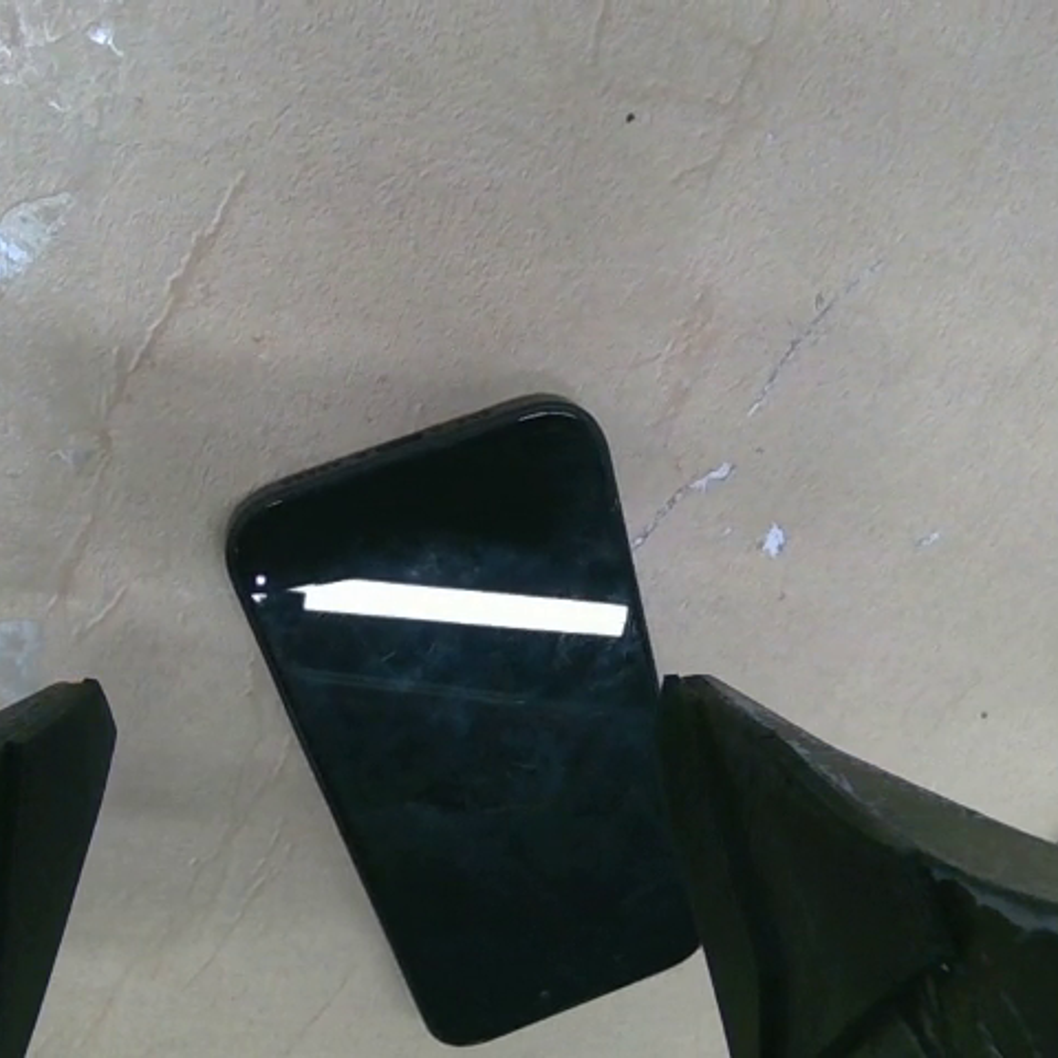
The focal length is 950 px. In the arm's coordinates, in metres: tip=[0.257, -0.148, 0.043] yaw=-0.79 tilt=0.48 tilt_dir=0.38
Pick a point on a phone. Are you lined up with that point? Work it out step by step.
Phone: at (430, 567)
Going straight down, the gripper lands at: (361, 616)
Offset right in the image ≈ 0.013 m
Offset up in the image ≈ 0.009 m
Image right, in the arm's axes = (cos(yaw), sin(yaw)) = (cos(-0.79), sin(-0.79)) = (0.704, -0.710)
Image up, in the arm's axes = (-sin(yaw), cos(yaw)) = (0.710, 0.704)
Move = offset right * image right + offset up * image up = 0.013 * (0.704, -0.710) + 0.009 * (0.710, 0.704) = (0.016, -0.003) m
Goal = tip + move = (0.257, -0.148) + (0.016, -0.003) = (0.273, -0.151) m
Distance to move = sqrt(0.016^2 + (-0.003)^2) = 0.016 m
Lined up (within 0.02 m)? 0.016 < 0.02, so yes
